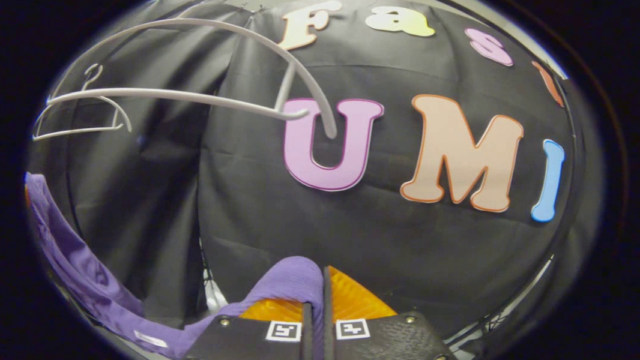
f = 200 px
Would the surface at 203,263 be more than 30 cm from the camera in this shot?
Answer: yep
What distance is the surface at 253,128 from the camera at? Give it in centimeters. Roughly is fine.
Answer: 56 cm
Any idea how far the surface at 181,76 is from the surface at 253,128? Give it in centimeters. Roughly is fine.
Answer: 36 cm
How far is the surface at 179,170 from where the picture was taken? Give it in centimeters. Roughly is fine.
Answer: 53 cm
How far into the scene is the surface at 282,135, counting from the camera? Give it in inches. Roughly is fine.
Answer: 21 in
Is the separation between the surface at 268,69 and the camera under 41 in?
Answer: yep
